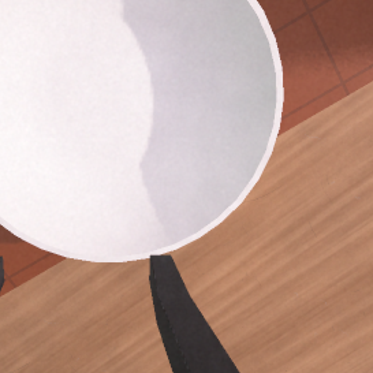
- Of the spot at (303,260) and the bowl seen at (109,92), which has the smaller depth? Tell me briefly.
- I'd say the bowl seen at (109,92).
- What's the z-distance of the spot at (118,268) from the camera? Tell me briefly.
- I'd estimate 21.7 centimeters.
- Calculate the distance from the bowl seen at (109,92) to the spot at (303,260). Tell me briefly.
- Straight line: 15.8 centimeters.
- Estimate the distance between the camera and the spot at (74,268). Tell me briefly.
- It's about 21.1 centimeters away.
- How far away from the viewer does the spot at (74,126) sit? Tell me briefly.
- The depth is 16.9 centimeters.
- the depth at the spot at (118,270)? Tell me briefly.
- Estimated at 21.8 centimeters.
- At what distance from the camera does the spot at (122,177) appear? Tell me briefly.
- I'd estimate 18.6 centimeters.
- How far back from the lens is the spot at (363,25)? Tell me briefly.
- 18.8 centimeters from the camera.
